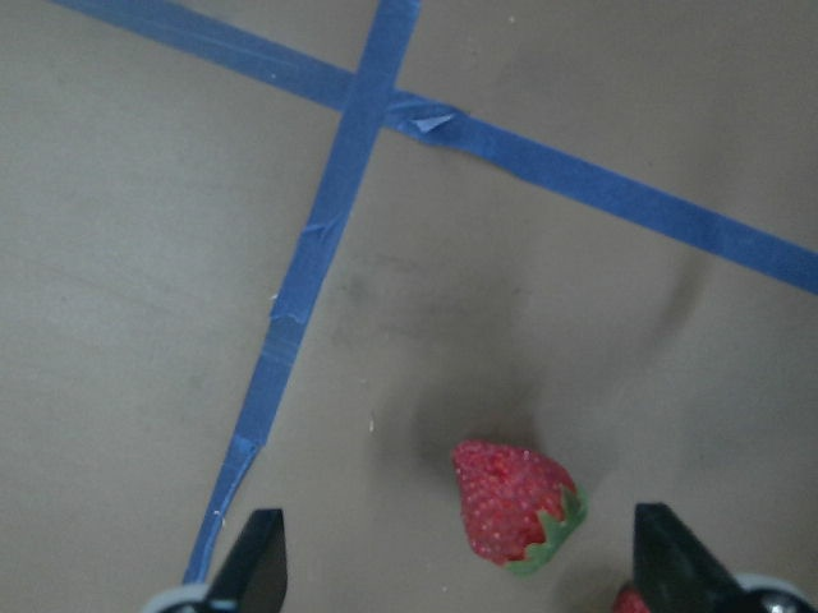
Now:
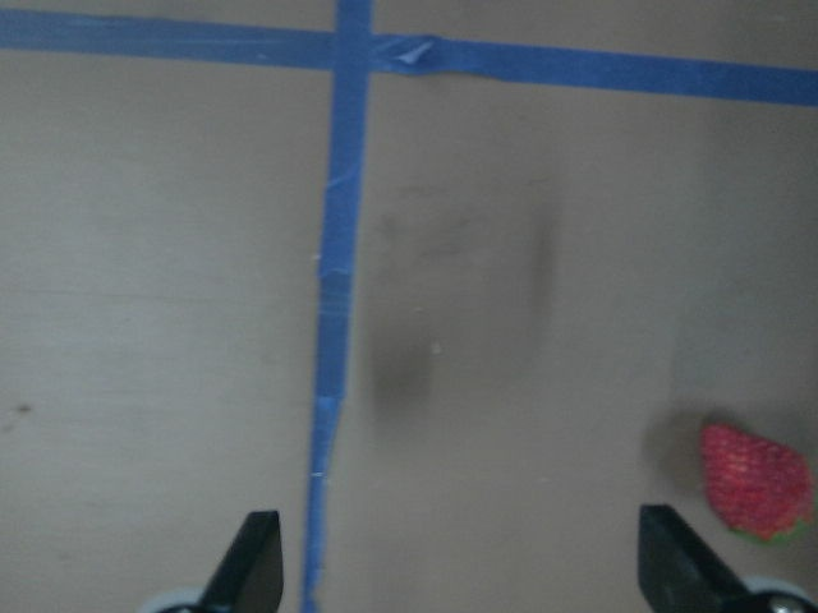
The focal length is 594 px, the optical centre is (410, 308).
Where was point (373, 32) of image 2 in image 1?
[396, 86]
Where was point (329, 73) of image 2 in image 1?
[338, 114]
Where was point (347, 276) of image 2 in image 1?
[299, 325]
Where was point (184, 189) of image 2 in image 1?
[157, 189]
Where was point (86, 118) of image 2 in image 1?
[77, 87]
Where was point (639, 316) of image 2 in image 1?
[589, 456]
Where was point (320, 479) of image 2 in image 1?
[216, 517]
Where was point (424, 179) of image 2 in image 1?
[407, 253]
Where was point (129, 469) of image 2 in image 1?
[26, 447]
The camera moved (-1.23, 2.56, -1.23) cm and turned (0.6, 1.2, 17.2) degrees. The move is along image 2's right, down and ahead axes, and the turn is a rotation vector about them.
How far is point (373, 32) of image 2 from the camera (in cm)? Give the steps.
In image 1: (396, 86)
Lens distortion: small
Corrected for the turn = (396, 86) rotated by (-0.6, -1.2, -17.2) degrees = (320, 108)
Disparity in y = 108 - 32 = 76 px
Pixels from centre = 108 - 308 = -200 px
Depth = (focal length · move down - pixels from centre · move ahead) / disparity = (594 · 2.56 - (-200) · (-1.23)) / 76 = (1520.64 - 246) / 76 = 1274.64 / 76 = 16.8 cm
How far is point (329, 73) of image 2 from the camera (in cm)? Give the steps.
In image 1: (338, 114)
Lens distortion: small
Corrected for the turn = (338, 114) rotated by (-0.6, -1.2, -17.2) degrees = (272, 152)
Disparity in y = 152 - 73 = 79 px
Pixels from centre = 152 - 308 = -156 px
Depth = (focal length · move down - pixels from centre · move ahead) / disparity = (594 · 2.56 - (-156) · (-1.23)) / 79 = (1520.64 - 191.88) / 79 = 1328.76 / 79 = 16.8 cm
